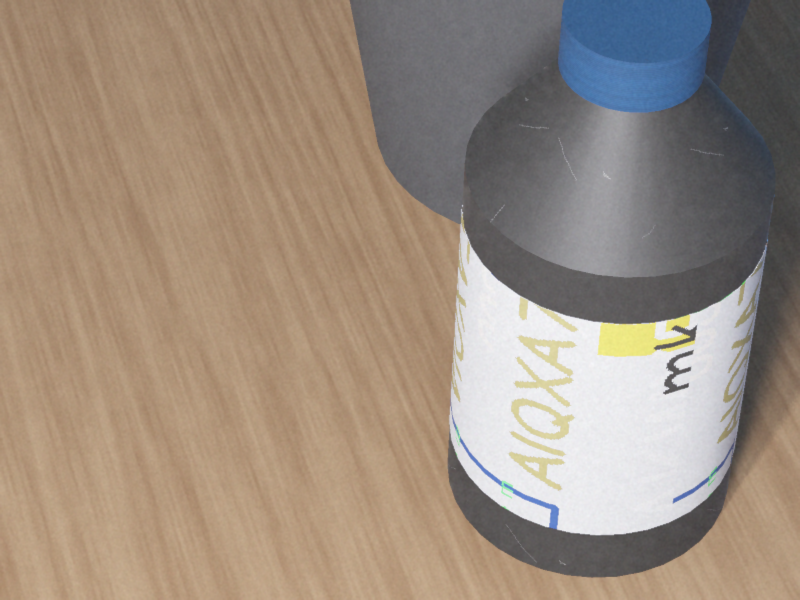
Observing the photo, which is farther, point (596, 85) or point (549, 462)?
point (549, 462)

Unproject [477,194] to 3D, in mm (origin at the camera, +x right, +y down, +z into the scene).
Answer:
(16, -22, 616)

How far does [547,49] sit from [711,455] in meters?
0.103

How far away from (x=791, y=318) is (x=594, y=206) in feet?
0.468

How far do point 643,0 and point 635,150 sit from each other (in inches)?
1.19

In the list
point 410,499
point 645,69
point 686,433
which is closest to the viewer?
point 645,69

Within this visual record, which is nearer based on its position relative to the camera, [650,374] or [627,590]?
[650,374]

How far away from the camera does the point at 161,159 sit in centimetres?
76.3

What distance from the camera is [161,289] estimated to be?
2.394 feet

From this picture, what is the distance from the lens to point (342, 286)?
732 millimetres

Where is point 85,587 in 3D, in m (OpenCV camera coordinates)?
(-0.070, 0.064, 0.663)

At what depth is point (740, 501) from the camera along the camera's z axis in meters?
0.686

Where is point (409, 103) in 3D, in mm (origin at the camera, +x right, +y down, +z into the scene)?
(2, -48, 724)

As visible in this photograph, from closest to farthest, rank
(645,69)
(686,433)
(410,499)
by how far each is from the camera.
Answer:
(645,69) → (686,433) → (410,499)

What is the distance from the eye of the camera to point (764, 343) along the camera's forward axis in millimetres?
722

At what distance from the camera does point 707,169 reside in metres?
0.603

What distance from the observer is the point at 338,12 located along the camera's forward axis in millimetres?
806

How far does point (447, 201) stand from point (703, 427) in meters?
0.125

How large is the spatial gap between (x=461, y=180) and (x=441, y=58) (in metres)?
0.044

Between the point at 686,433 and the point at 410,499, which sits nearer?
the point at 686,433

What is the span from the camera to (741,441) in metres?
0.699

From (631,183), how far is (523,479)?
0.085m

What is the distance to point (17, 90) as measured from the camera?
30.72 inches
